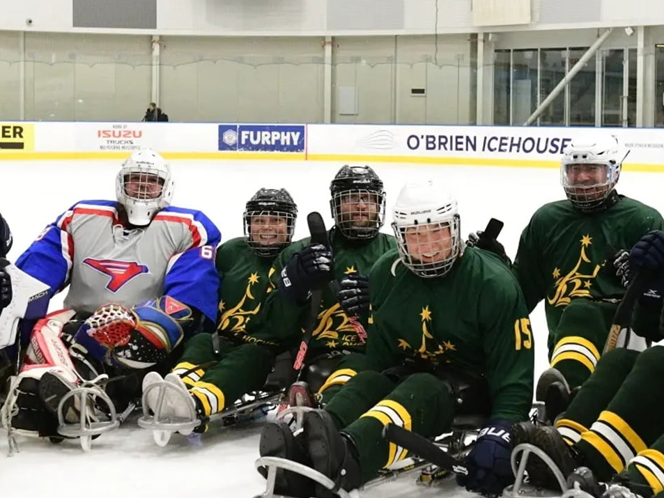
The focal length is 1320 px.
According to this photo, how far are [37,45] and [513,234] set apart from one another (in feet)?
56.8

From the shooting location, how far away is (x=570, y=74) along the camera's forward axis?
22.6 meters

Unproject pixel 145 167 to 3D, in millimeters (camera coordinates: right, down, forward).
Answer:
(-698, -304, 4985)

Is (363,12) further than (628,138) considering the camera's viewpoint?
Yes

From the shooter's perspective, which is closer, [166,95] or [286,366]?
[286,366]

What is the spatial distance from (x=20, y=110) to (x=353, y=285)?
20.6m

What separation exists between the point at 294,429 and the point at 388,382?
1.35ft

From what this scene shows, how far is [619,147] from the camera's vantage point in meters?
4.51

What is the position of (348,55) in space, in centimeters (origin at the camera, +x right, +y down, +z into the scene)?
(32, -368, 2528)

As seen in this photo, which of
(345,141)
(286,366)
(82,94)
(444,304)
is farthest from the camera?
(82,94)

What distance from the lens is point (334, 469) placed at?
339 cm

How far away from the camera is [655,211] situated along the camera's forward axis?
4471mm

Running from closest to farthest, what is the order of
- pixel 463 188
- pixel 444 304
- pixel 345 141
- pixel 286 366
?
pixel 444 304 < pixel 286 366 < pixel 463 188 < pixel 345 141

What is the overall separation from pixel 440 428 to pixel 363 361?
48cm

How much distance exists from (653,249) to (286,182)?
11.5 meters

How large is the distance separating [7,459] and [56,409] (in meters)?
0.22

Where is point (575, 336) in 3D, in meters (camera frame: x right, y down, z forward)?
(0.78, 0.28, 4.23)

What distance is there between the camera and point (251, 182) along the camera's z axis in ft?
49.1

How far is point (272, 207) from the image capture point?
4.84 meters

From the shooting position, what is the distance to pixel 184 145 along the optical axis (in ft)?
66.6

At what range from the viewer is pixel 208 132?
20379 mm

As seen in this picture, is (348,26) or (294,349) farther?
(348,26)

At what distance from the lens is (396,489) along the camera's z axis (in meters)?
3.89
